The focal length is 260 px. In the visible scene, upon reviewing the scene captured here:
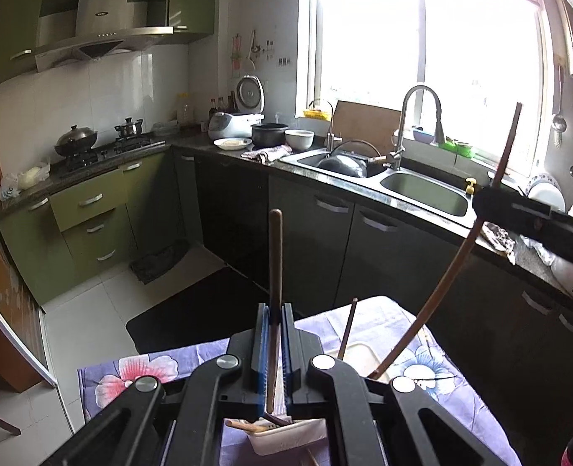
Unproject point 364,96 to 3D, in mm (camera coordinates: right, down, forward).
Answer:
(469, -816, 1330)

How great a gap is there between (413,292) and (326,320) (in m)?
0.499

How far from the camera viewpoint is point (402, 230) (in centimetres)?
75.8

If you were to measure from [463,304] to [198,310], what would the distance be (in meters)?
1.309

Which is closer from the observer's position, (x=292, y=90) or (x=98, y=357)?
(x=98, y=357)

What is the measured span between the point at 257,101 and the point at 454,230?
1353mm

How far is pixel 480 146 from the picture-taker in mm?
983

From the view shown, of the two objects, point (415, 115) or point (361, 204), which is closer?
point (361, 204)

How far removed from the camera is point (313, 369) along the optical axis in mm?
76

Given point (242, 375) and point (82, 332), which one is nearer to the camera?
point (242, 375)

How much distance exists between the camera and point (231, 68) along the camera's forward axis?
1.671 m

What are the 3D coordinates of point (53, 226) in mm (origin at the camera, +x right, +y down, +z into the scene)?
(-1358, -68, 1044)

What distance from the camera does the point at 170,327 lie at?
48.75 inches

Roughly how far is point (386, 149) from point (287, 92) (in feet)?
2.495

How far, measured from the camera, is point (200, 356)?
382mm

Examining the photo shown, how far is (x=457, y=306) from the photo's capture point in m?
0.695

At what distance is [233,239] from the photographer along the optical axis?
148.4 cm
